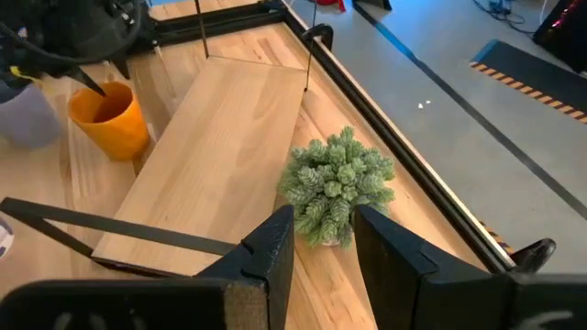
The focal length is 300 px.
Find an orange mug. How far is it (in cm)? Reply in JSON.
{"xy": [115, 124], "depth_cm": 40.9}
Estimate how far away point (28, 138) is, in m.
0.459
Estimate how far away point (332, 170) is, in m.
0.340
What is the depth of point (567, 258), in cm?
132.7
